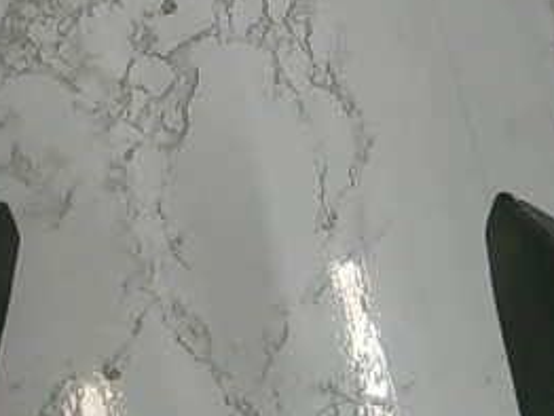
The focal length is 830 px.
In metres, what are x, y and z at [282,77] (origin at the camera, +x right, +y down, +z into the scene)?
(0.002, -0.050, 0.313)

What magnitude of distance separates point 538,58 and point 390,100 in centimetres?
9.6

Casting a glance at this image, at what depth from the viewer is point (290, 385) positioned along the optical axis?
290 millimetres

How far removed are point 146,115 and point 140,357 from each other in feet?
0.264

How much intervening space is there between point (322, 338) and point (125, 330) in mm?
73

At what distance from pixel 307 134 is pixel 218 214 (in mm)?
51

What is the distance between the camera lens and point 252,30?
1.021 ft

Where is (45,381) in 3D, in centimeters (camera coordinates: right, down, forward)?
(-6.9, 5.1, 25.0)

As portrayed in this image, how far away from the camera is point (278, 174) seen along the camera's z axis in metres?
0.304

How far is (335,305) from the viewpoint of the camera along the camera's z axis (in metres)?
0.306

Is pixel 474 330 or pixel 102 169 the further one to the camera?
pixel 474 330

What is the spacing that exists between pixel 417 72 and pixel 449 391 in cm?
12.9

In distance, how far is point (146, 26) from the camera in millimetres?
289

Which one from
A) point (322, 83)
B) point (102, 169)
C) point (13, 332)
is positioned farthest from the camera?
point (322, 83)

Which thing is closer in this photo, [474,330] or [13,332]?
[13,332]

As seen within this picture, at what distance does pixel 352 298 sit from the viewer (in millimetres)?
309

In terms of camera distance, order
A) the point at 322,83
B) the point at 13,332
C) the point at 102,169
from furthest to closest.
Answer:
the point at 322,83 → the point at 102,169 → the point at 13,332

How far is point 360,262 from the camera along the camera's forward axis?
0.315 meters

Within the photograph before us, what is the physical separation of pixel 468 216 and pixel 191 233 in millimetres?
125

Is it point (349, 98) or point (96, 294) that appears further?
point (349, 98)

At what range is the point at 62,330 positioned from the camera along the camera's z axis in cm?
25.5

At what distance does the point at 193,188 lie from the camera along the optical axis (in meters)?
0.286

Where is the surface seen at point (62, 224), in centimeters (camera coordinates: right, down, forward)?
(-6.8, 0.5, 26.1)
